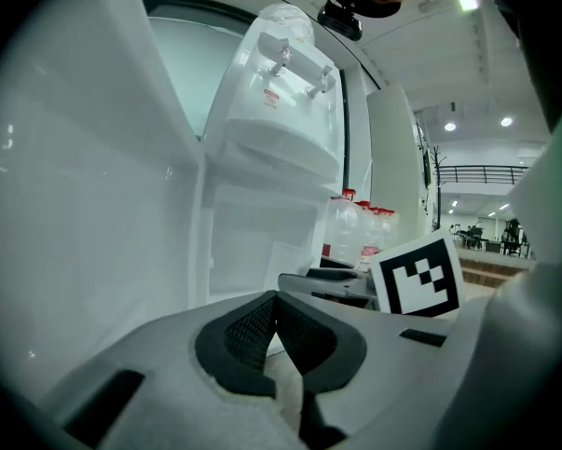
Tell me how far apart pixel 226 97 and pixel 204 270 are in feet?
0.903

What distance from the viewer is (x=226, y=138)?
0.164 m

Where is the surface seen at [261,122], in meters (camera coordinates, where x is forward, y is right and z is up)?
(0.163, -0.025, 0.138)

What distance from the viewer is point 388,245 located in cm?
86.0

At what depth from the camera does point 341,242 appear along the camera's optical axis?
1.872 ft

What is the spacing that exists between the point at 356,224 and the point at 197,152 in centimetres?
62.0

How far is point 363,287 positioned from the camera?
0.116m

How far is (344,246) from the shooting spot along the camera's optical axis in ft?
1.874

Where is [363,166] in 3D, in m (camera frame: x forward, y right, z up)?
(1.183, 0.782, 0.551)

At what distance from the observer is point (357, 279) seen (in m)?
0.130

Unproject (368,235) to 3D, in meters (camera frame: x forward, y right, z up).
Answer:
(0.698, 0.472, -0.057)

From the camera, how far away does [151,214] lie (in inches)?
4.40

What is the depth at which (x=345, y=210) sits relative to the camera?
1.947 feet

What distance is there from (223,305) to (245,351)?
31mm

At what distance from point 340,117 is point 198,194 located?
376 mm

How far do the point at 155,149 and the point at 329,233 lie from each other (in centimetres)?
59.6

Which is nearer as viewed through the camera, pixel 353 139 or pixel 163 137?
pixel 163 137

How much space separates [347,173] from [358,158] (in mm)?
186

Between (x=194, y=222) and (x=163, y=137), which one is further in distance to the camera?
(x=194, y=222)

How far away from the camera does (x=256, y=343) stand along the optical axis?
7.4cm

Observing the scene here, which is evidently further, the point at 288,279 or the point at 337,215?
the point at 337,215

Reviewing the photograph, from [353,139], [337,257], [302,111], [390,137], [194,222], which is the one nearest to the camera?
[194,222]

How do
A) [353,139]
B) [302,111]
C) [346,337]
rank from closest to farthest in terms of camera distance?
[346,337] < [302,111] < [353,139]
